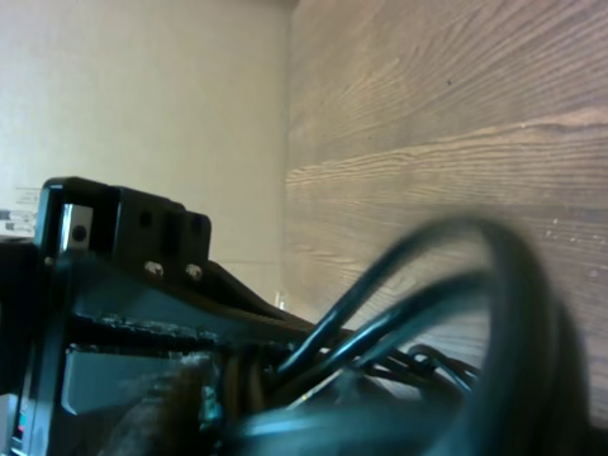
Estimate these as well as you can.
From the viewpoint of this photo, pixel (454, 119) is 44.9 cm away.
distance from pixel (58, 20) to pixel (454, 119) is roughly 83.6 cm
Relative to the camera, pixel (228, 267) sits at a depth of 98.5 cm.
